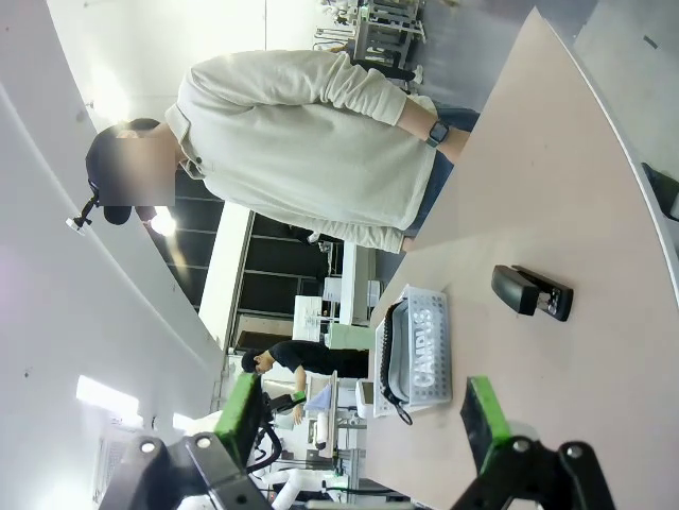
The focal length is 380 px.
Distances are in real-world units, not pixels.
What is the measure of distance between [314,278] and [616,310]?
5729 mm

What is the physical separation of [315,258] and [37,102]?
462.1 cm

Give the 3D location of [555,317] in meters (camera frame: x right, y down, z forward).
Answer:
(0.211, 0.053, 0.331)

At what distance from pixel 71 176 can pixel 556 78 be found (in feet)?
9.03

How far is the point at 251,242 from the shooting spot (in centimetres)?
582.0

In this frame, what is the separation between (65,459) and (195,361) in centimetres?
271.3

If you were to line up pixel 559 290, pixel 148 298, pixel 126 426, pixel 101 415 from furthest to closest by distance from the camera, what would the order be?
pixel 148 298 > pixel 126 426 > pixel 101 415 > pixel 559 290

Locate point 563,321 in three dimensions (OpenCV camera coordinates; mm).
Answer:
(218, 57, 325)

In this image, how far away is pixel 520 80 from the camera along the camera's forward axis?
0.43 m

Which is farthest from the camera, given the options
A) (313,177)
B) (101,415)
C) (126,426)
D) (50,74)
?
(126,426)

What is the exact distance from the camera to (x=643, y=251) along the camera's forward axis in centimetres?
23.0

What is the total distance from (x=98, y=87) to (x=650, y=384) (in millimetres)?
4822

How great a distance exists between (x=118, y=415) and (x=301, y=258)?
12.468ft

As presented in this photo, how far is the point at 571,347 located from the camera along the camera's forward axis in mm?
311

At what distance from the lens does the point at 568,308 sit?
31.9 cm

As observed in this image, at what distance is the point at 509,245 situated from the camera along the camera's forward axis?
0.46 meters

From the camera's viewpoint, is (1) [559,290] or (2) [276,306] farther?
(2) [276,306]

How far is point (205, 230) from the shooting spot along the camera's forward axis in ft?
17.94

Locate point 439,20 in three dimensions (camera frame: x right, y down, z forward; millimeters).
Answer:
(1045, -2517, 3345)

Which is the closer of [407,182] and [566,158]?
[566,158]

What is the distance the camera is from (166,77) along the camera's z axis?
361.0 centimetres

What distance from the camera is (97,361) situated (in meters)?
2.38

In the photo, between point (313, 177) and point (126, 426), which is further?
point (126, 426)
